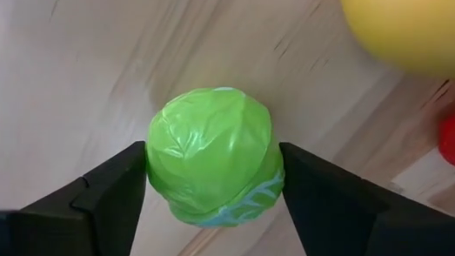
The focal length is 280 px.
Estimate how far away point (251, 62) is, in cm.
10.5
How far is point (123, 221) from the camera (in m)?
0.075
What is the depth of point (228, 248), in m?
0.160
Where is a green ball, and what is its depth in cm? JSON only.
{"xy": [211, 156], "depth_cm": 8.1}
